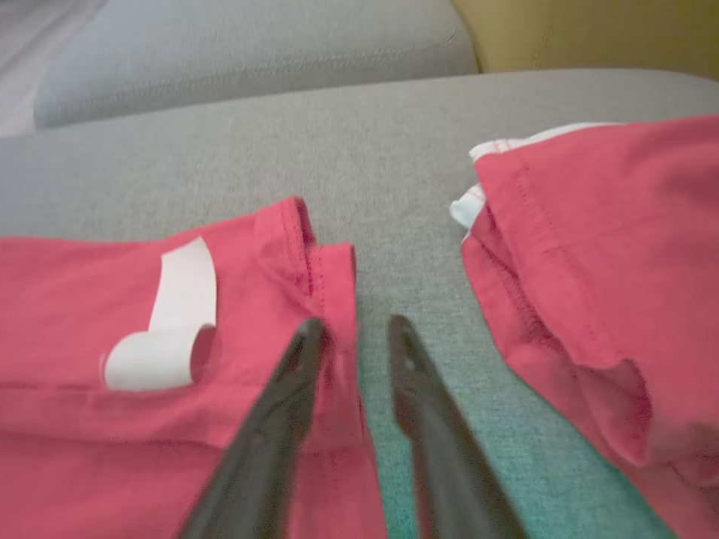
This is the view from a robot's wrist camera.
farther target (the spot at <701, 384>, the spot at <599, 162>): spot at <599, 162>
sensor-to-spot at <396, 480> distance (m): 0.110
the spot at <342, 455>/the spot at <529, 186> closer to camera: spot at <342, 455>
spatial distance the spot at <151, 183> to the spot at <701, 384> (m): 0.249
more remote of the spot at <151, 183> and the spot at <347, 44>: spot at <347, 44>
